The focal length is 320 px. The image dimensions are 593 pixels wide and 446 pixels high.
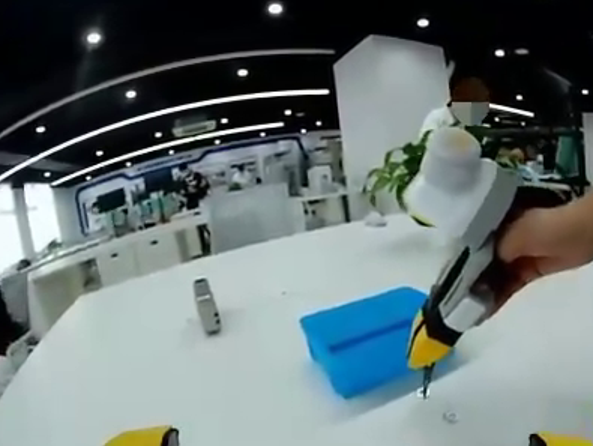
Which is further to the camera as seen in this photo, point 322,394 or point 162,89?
point 162,89

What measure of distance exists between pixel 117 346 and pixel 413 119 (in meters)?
3.30

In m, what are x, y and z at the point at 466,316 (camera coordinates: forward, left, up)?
(0.206, -0.126, -0.067)

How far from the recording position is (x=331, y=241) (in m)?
1.01

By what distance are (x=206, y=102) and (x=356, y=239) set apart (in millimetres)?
4097

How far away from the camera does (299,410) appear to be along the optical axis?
0.29 meters

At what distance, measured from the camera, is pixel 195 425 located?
285mm

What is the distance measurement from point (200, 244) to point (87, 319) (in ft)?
9.49

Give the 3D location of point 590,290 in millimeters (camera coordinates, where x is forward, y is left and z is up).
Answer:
(372, -509, -94)

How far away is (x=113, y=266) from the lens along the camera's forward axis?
2279mm

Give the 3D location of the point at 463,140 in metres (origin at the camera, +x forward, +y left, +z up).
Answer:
(0.194, -0.110, 0.062)

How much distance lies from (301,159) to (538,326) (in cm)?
511.8

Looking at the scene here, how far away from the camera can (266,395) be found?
0.32 metres

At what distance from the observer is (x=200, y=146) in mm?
5112

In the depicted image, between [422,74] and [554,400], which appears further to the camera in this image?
[422,74]

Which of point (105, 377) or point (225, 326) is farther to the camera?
point (225, 326)

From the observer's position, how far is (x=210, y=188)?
5115 millimetres

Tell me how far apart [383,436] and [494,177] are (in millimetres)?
236

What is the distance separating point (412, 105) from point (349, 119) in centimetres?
84.9

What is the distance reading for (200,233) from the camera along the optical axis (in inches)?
140.90

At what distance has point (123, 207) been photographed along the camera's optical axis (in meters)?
4.44

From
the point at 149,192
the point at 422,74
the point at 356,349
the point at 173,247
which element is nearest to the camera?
the point at 356,349

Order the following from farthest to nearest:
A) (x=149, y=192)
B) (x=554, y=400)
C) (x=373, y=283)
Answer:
(x=149, y=192)
(x=373, y=283)
(x=554, y=400)
